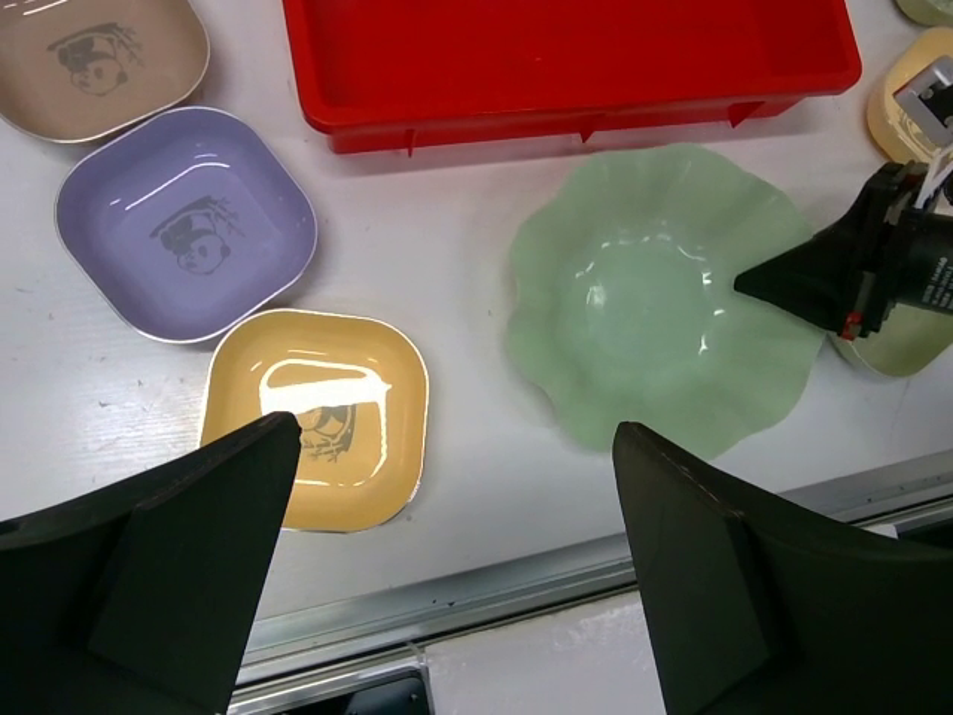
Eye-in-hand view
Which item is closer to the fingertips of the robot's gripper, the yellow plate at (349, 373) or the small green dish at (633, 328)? The yellow plate
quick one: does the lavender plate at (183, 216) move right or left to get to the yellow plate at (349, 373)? Right
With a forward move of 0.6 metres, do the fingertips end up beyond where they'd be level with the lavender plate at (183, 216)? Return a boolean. True
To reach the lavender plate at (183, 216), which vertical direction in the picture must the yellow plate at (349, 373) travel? Up
